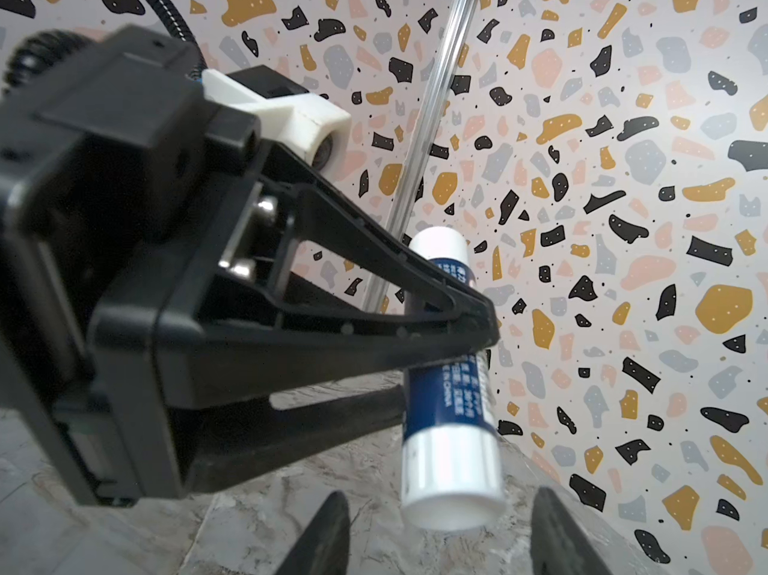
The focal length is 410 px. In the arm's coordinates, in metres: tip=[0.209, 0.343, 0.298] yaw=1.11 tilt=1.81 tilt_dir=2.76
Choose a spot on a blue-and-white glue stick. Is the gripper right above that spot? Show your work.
Blue-and-white glue stick: pixel (452, 468)
Spot straight below the gripper: (436, 510)
Error right in the image ≈ 0.000 m
Error up in the image ≈ 0.000 m
Image right, in the arm's axes = (cos(yaw), sin(yaw)) = (cos(1.11), sin(1.11)) = (0.445, 0.896)
Image up, in the arm's axes = (-sin(yaw), cos(yaw)) = (-0.896, 0.445)
Move = error right × image right + error up × image up = 0.000 × (0.445, 0.896) + 0.000 × (-0.896, 0.445) = (0.000, 0.000) m
New position = tip + move = (0.209, 0.343) + (0.000, 0.000) = (0.209, 0.343) m
Length of the move = √(0.000² + 0.000²) = 0.000 m
Lined up (within 0.02 m)? 0.000 < 0.02, so yes
